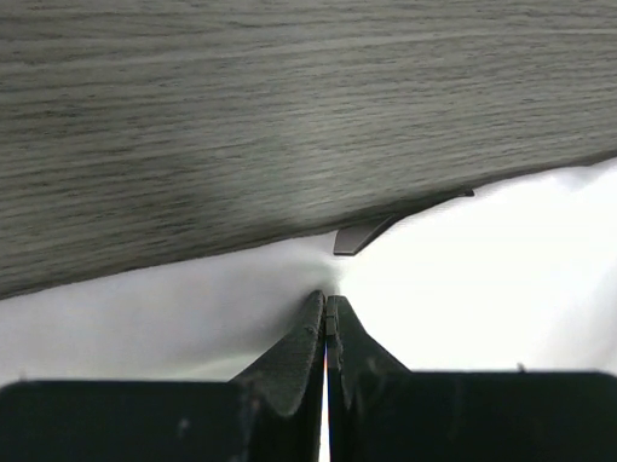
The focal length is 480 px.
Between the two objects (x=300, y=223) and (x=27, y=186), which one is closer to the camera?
(x=27, y=186)

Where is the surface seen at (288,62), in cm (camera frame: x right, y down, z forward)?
(-0.5, -4.3, 12.2)

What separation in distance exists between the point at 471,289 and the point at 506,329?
3.4 centimetres

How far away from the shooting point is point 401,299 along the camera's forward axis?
0.163m

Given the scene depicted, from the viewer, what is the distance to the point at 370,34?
12.8cm

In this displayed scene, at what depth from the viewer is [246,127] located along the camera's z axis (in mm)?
124

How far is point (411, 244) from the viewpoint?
156 millimetres

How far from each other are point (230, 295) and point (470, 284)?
91mm

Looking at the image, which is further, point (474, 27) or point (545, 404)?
point (474, 27)

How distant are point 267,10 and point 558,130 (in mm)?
114

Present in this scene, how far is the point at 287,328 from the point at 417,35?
0.310 ft

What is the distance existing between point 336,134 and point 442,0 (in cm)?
4.8

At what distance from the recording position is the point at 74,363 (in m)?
0.125

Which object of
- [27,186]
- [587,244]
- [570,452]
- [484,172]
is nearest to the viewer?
[570,452]

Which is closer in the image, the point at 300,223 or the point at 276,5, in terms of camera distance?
the point at 276,5

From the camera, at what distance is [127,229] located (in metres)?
0.121

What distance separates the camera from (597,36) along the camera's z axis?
16.0cm

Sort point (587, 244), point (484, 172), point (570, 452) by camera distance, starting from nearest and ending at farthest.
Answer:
1. point (570, 452)
2. point (484, 172)
3. point (587, 244)

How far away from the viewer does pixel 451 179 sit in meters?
0.156

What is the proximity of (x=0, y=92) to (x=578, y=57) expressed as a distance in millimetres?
171

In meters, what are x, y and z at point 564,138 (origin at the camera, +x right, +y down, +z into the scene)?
(0.095, -0.034, 0.171)

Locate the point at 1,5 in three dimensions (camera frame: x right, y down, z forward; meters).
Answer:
(-0.060, -0.044, 0.097)

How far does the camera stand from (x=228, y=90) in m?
0.119
